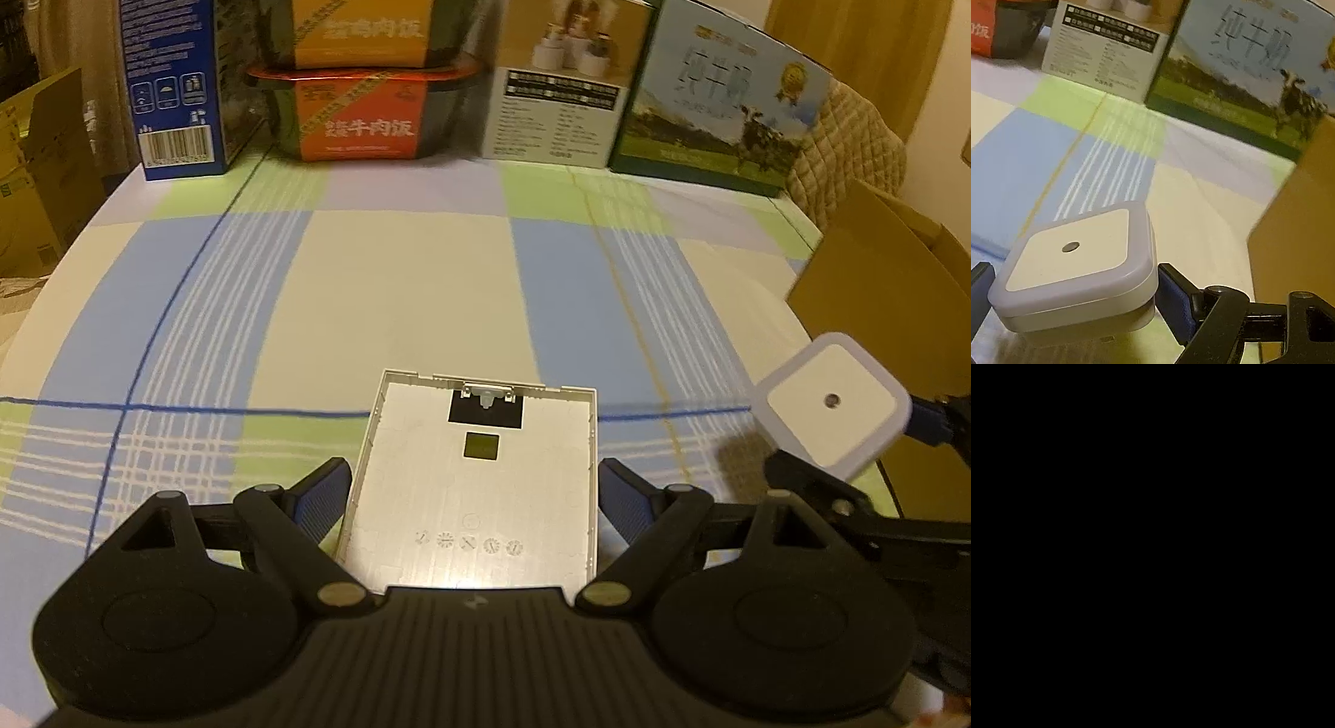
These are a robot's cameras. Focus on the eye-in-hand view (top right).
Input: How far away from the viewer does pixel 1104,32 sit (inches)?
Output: It's roughly 16.1 in from the lens.
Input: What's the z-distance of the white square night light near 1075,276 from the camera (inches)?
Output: Looks like 4.6 in.
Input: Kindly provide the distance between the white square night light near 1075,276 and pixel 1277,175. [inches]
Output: roughly 15.1 in
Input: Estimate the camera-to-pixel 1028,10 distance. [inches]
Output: 14.8 in from the camera.
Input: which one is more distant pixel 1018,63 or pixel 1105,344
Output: Probably pixel 1018,63.
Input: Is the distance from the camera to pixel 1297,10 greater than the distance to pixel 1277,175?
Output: nope
